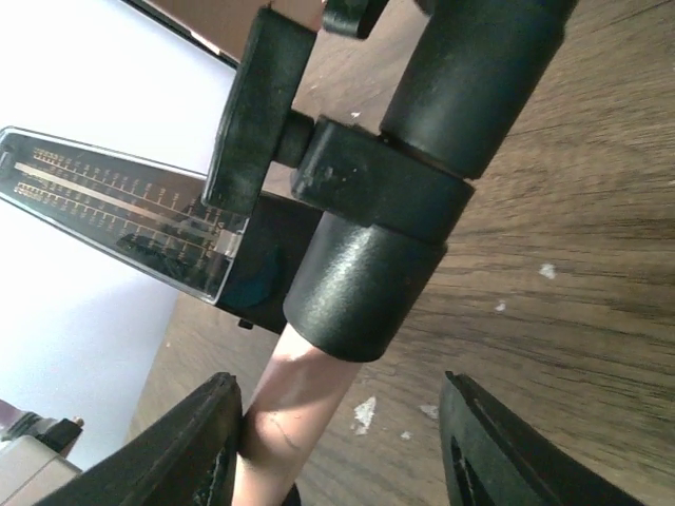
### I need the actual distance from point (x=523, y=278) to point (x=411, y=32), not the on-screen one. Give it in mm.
235

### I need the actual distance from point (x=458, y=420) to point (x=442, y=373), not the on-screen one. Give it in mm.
91

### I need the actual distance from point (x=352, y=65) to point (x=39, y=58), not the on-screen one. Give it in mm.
501

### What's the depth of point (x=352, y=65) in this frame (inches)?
15.0

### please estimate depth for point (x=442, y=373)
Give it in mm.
177

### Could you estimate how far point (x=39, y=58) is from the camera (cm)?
58.9

